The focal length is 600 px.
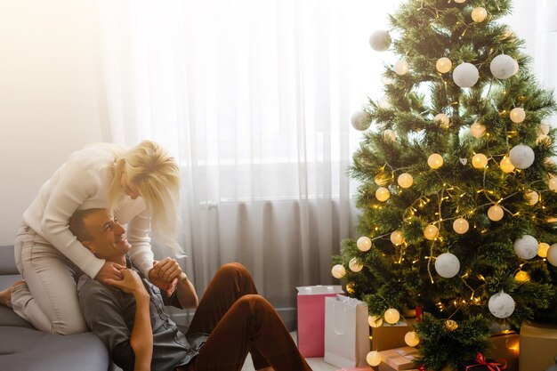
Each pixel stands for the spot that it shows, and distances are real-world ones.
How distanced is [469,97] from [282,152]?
1.04 metres

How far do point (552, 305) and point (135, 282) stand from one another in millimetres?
1563

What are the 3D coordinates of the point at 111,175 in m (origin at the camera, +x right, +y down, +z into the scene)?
(-0.53, -0.03, 1.93)

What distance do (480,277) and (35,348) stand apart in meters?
1.55

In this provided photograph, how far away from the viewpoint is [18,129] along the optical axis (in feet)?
8.94

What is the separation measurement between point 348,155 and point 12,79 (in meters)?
1.60

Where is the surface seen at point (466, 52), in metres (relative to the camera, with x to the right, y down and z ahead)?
(0.67, -0.47, 2.14)

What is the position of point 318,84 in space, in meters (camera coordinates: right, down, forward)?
(0.19, -0.49, 2.92)

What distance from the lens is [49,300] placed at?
188cm

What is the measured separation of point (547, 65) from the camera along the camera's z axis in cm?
298

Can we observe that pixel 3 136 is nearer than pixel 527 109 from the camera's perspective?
No

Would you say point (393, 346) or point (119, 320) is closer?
point (119, 320)

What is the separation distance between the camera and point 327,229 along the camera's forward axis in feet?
9.92

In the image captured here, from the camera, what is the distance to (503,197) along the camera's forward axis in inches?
88.6

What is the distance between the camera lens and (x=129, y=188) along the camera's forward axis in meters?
1.94

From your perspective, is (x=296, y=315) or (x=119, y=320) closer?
(x=119, y=320)

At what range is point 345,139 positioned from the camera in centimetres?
297

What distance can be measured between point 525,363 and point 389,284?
577 millimetres

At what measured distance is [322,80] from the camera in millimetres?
2914

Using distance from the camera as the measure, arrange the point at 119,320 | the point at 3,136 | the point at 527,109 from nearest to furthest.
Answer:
the point at 119,320 < the point at 527,109 < the point at 3,136

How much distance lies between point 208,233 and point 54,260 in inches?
44.2

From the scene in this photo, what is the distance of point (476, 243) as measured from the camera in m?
2.29

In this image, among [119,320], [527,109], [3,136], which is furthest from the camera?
[3,136]
